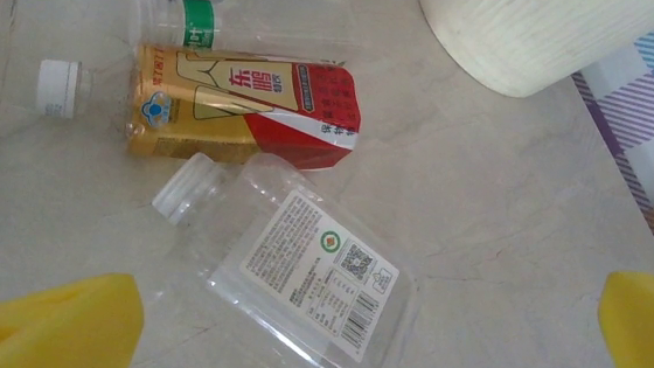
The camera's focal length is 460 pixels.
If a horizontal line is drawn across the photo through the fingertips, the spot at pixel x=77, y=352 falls below it.
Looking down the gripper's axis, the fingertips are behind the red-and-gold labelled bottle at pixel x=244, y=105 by 17.4 centimeters.
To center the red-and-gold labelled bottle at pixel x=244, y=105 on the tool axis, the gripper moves 7.0 centimeters to the left and 3.4 centimeters down.
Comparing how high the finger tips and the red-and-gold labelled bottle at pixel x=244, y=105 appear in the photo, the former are lower.
